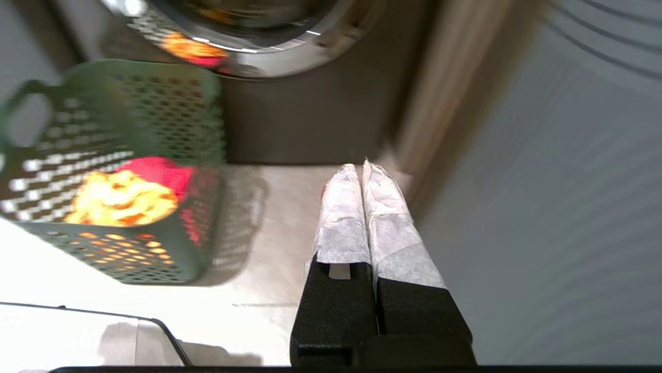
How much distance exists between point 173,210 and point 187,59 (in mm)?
337

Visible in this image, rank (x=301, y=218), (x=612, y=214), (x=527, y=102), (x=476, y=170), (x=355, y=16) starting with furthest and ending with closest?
(x=301, y=218) > (x=355, y=16) > (x=476, y=170) > (x=527, y=102) > (x=612, y=214)

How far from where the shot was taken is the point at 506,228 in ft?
1.05

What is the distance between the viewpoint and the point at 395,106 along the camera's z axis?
817 millimetres

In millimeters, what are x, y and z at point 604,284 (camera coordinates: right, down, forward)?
(176, 63, 213)

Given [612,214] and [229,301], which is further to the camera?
[229,301]

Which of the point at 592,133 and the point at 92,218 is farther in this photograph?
the point at 92,218

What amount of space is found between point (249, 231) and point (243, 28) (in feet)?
1.48

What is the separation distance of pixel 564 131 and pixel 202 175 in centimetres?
53.6

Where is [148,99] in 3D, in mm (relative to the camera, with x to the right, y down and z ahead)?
(-403, -191, 730)

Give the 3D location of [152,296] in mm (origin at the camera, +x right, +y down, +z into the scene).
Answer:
(-384, 235, 709)

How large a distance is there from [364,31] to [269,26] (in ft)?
0.59

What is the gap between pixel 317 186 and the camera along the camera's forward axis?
3.016 ft

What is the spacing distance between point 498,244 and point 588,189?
0.388 ft

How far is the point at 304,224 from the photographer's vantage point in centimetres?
84.9

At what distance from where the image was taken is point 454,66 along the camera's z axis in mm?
685

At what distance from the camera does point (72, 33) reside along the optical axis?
661 millimetres

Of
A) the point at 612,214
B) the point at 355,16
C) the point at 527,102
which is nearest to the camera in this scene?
the point at 612,214

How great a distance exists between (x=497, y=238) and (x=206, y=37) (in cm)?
59.6

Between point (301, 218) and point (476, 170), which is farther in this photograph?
point (301, 218)

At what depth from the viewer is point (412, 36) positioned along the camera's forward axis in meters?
0.66

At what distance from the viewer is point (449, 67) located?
2.261ft

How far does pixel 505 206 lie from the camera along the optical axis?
12.71 inches
